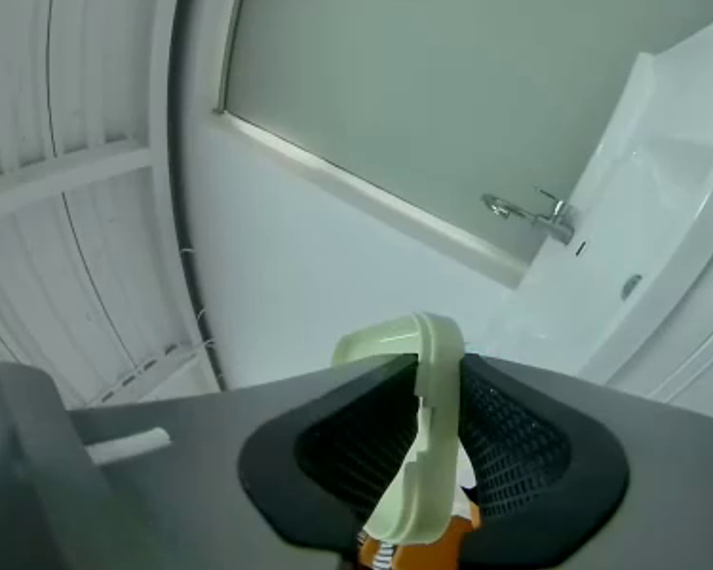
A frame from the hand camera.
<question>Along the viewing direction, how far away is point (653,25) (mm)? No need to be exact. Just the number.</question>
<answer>296</answer>
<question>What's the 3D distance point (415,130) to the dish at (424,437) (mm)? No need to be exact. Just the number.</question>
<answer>1000</answer>
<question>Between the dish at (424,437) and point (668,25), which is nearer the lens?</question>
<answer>dish at (424,437)</answer>
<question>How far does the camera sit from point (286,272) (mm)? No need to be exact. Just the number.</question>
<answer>1482</answer>
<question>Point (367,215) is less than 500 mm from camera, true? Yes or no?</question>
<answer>No</answer>
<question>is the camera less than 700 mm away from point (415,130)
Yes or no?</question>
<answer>No</answer>
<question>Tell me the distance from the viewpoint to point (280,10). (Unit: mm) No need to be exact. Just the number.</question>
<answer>959</answer>
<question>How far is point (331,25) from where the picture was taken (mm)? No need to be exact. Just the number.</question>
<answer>869</answer>
